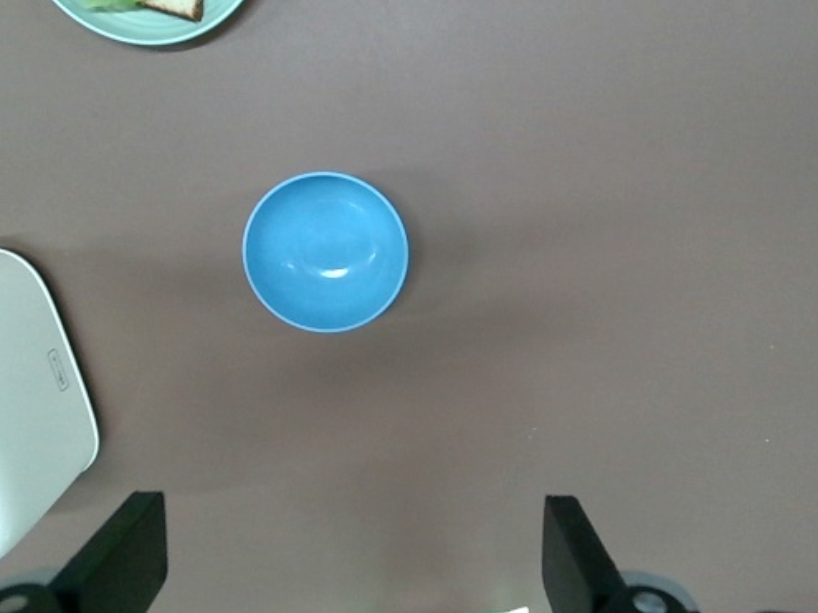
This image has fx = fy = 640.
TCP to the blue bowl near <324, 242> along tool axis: 15.8 inches.
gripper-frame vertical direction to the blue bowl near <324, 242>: Up.
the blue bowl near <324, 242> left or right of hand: Left.
